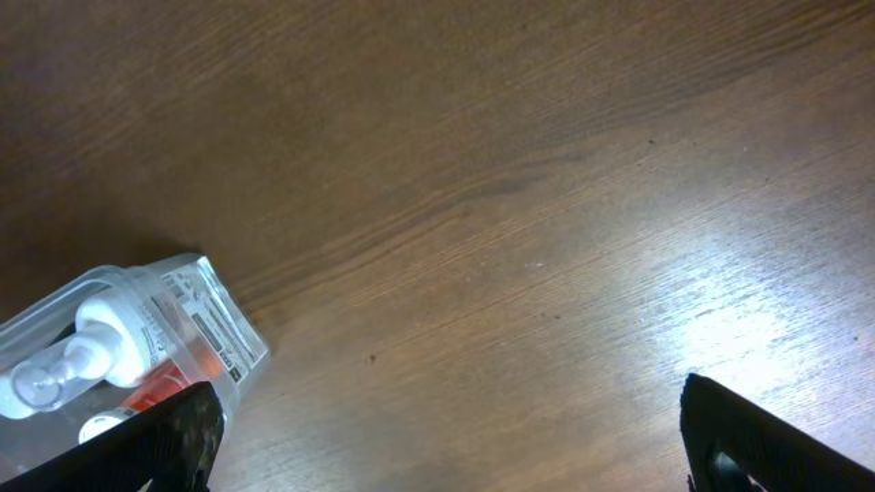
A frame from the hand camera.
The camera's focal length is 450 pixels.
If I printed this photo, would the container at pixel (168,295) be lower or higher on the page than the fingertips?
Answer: The container at pixel (168,295) is higher in the photo.
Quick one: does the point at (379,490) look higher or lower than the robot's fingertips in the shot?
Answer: The point at (379,490) is lower in the shot.
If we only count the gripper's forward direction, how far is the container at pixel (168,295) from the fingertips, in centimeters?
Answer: Close to 17.5 centimeters.
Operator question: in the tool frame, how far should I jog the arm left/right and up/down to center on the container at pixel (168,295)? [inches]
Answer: Move the gripper 6.9 inches left and 3.1 inches down.
